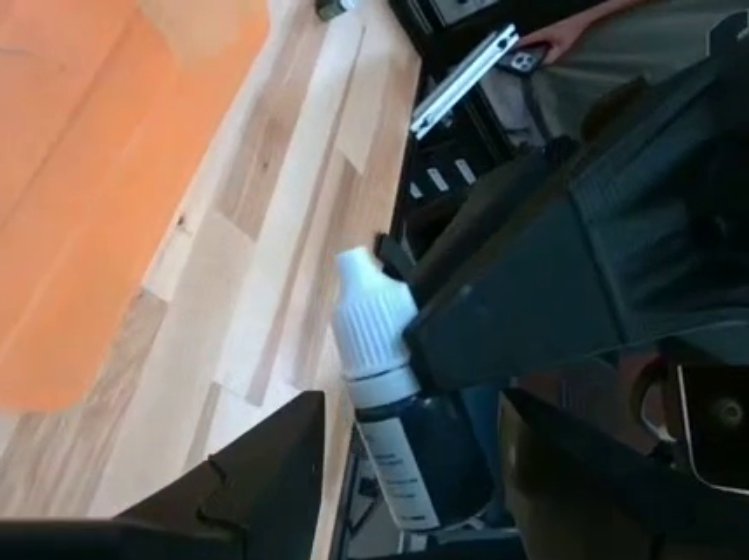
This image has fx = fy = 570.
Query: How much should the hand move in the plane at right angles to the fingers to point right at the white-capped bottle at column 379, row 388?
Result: Left 0.008 m, up 0.016 m.
